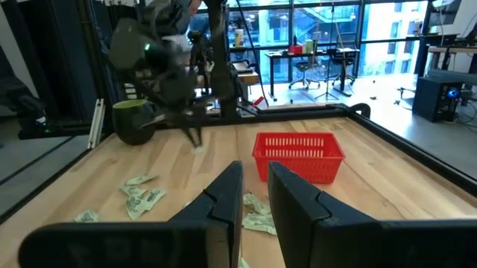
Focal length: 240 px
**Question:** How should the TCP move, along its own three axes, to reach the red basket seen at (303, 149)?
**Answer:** 0.126 meters to the right, 0.151 meters down, 0.360 meters forward

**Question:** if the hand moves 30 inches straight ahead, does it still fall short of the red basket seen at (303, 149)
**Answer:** no

